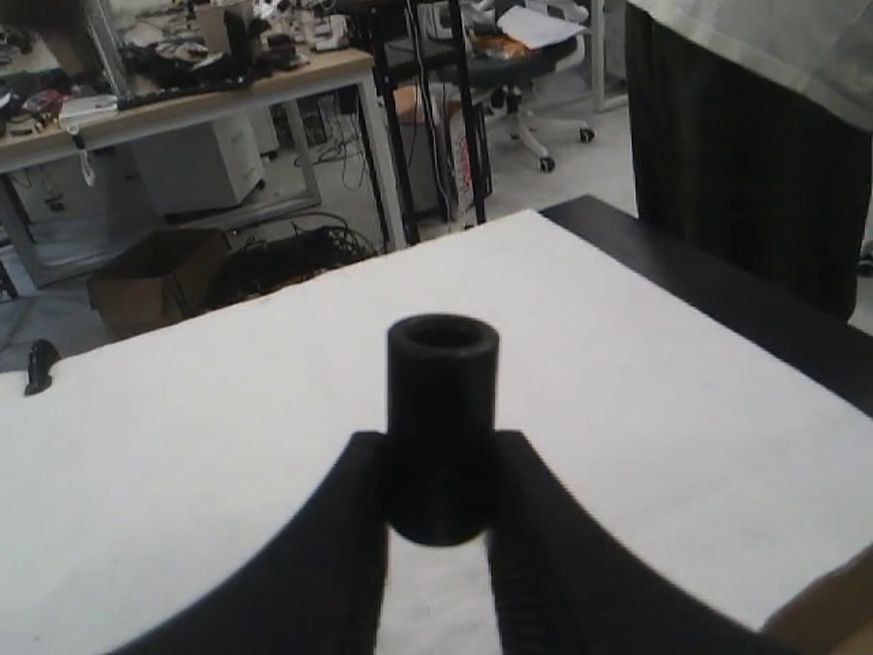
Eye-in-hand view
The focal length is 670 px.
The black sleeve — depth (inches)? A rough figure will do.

Estimated at 4 inches.

